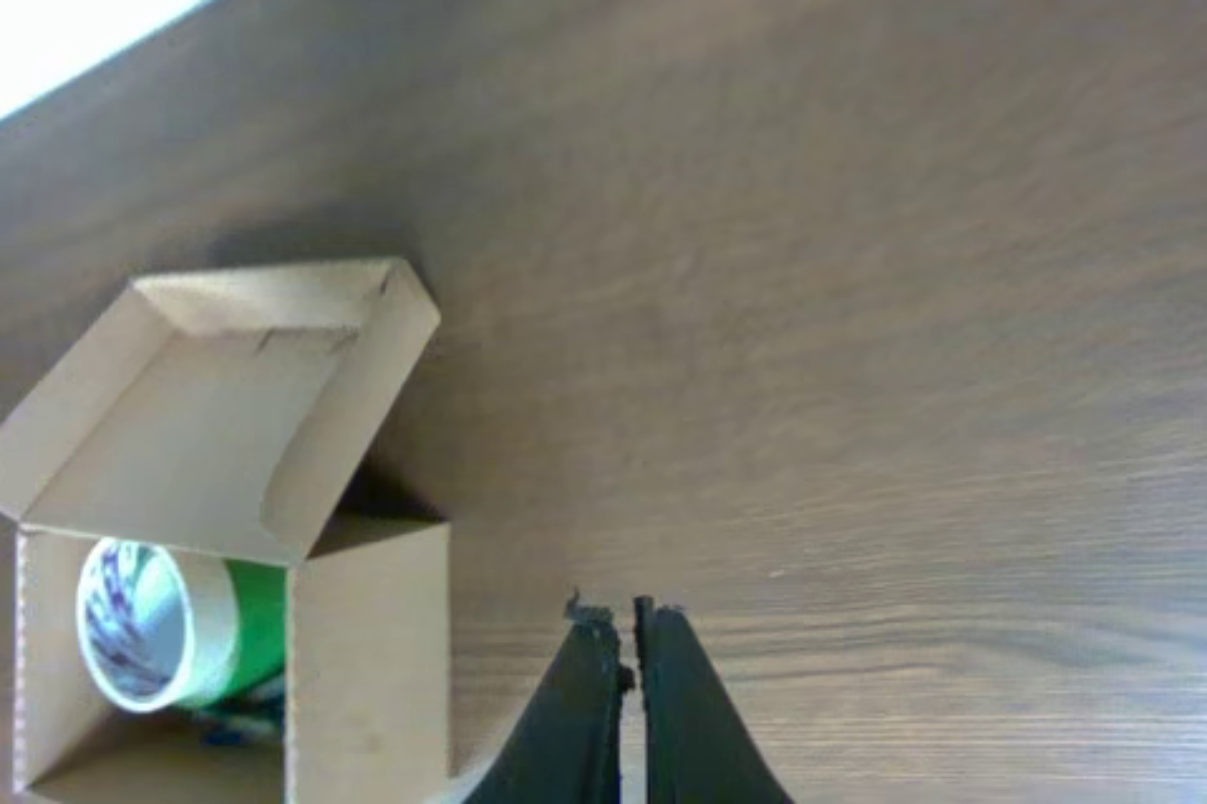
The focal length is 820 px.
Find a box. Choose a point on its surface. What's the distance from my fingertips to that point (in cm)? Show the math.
Where the fingertips would meet: at (633, 647), depth ≈ 9.5 cm
Box: at (185, 437), depth ≈ 40.5 cm
Ahead = object depth - fingertip depth = 40.5 - 9.5 = 31.0 cm
Right of the fingertips ≈ -22.4 cm
Down from the fingertips ≈ 1.0 cm
Straight-line distance = sqrt(ahead^2 + right^2 + down^2) = sqrt(31.0^2 + (-22.4)^2 + 1.0^2) = 38.3 cm
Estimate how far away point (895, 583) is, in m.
0.324
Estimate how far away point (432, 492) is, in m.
0.421
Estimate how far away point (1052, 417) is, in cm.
30.2
